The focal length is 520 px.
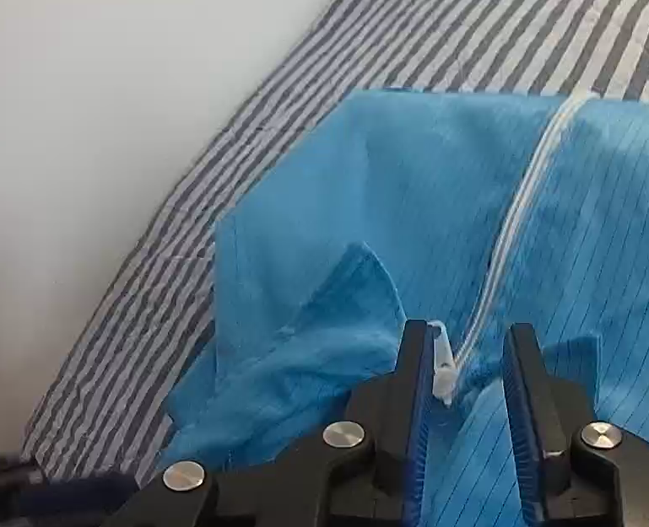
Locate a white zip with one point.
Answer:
(528, 188)

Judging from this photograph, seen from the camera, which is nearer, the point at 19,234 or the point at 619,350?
the point at 619,350

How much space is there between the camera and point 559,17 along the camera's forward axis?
0.297 meters

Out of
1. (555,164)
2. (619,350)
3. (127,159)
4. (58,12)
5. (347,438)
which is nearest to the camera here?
(347,438)

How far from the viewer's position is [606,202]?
0.168 meters

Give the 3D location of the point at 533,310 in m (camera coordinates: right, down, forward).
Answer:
(0.072, 0.018, 0.170)

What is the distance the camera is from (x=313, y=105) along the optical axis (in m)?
0.406

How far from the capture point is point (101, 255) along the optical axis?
49.9 centimetres

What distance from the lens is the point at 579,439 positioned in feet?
0.237

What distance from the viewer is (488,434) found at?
14.2 centimetres

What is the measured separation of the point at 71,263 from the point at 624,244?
1.594 ft

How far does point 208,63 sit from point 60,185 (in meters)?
0.196

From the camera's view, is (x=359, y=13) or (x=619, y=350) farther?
(x=359, y=13)

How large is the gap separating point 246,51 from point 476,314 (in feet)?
1.459

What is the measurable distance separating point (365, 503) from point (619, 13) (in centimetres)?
32.9

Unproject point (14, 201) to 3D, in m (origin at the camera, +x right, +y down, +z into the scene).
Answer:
(-0.302, -0.046, 0.434)

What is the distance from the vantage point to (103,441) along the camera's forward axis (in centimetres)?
34.5

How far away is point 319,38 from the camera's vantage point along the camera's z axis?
1.575 feet
